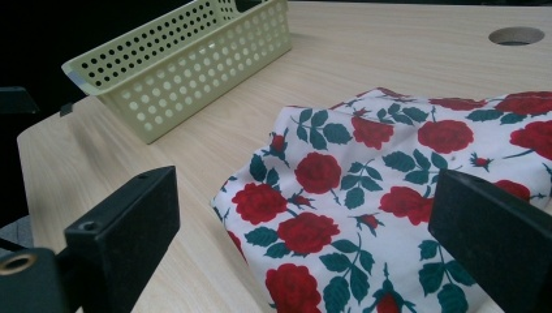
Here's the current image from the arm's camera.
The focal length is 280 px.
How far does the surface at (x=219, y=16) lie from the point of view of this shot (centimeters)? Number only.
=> 55.2
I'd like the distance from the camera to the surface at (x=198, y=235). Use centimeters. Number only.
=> 23.5
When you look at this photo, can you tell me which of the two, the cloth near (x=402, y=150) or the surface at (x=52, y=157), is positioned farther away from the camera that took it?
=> surface at (x=52, y=157)
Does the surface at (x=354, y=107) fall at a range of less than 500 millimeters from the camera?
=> Yes.
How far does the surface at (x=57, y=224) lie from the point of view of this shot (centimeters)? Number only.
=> 29.0
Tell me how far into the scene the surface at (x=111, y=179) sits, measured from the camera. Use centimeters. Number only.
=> 32.4
